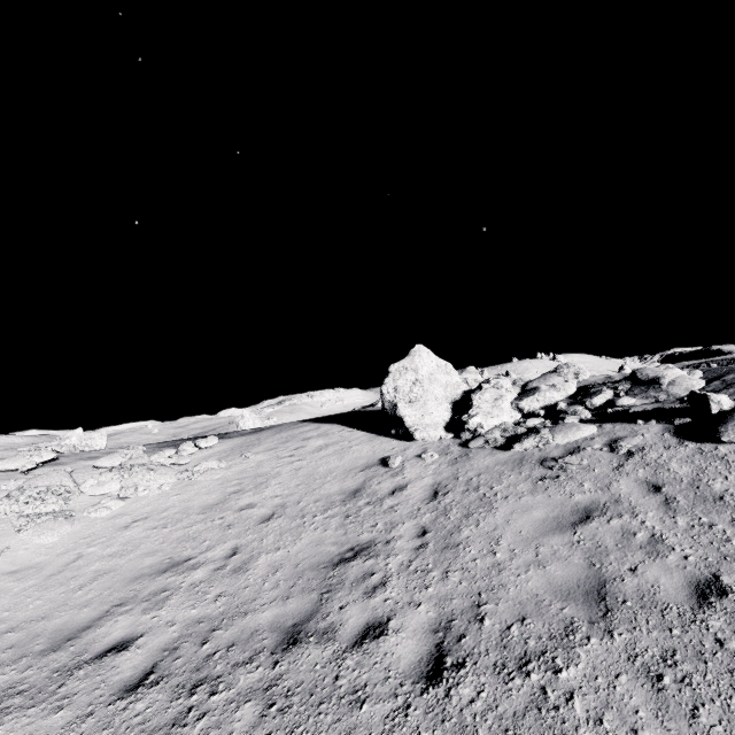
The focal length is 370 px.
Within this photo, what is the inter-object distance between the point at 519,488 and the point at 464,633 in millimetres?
3625

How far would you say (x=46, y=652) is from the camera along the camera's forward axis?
5922mm

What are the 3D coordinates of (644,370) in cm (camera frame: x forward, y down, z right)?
(1079, 8, 814)

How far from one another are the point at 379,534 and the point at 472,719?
12.6ft

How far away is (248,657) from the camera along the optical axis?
16.8ft

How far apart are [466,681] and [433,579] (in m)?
1.78

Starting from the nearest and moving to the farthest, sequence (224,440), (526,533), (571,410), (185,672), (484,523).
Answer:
(185,672)
(526,533)
(484,523)
(571,410)
(224,440)

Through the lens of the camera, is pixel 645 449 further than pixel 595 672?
Yes

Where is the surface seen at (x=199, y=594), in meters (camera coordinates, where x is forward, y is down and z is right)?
(6.81, 4.20, -3.12)

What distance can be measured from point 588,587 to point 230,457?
1258 centimetres

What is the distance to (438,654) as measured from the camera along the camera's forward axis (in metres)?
4.50

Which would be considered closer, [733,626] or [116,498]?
[733,626]

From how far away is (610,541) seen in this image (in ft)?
18.2

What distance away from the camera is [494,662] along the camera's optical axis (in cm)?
420

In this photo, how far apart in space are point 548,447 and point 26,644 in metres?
10.9

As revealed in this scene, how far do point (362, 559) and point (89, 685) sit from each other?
13.9 feet

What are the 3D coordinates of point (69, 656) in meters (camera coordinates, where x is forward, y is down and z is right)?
(5.77, 4.53, -4.68)

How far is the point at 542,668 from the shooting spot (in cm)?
397

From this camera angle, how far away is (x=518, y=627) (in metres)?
4.55

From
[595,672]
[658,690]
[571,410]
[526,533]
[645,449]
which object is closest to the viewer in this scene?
[658,690]

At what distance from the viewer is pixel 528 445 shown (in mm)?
9289

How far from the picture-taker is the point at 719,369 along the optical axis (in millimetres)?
12219

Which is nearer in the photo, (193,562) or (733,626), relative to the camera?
(733,626)
